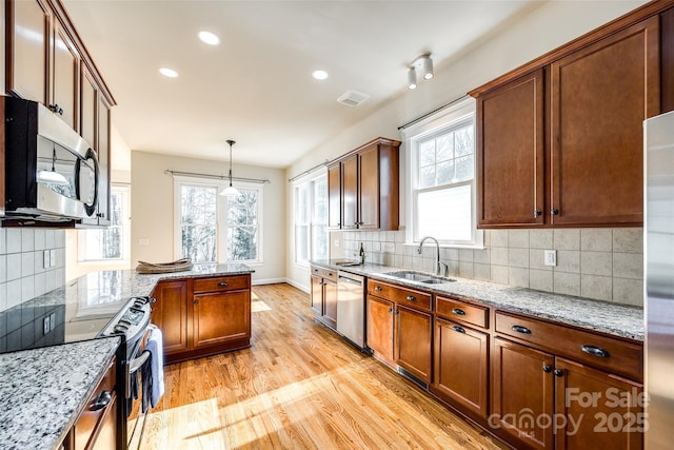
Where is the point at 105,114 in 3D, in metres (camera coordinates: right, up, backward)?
(-1.96, 0.94, -2.43)

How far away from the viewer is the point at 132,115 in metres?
3.88

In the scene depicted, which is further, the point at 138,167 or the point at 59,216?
the point at 138,167

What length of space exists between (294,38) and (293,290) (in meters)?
4.86

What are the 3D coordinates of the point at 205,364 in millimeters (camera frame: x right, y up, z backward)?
(-1318, -1398, -2875)

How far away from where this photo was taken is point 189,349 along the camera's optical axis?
9.50 ft

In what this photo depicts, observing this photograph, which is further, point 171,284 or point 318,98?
point 318,98

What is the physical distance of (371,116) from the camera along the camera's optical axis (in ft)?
13.0

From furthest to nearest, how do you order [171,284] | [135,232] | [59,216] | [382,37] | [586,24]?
1. [135,232]
2. [171,284]
3. [382,37]
4. [586,24]
5. [59,216]

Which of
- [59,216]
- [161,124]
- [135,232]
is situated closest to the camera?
[59,216]

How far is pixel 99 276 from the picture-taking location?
276cm

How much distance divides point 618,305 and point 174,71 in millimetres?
3973

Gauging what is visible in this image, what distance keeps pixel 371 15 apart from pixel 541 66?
1.21 meters

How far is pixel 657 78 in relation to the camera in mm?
1329

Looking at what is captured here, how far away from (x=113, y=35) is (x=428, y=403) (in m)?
3.84

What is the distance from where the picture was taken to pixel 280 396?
2324 millimetres

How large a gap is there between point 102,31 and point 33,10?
1.17 m

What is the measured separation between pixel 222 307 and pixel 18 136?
7.58 feet

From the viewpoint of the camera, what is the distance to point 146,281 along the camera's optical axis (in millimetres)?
2502

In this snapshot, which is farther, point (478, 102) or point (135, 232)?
point (135, 232)

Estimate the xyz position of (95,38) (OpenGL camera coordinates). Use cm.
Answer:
(-198, 153, -235)

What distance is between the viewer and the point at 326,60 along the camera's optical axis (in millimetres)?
2676

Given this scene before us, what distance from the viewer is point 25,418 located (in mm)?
702
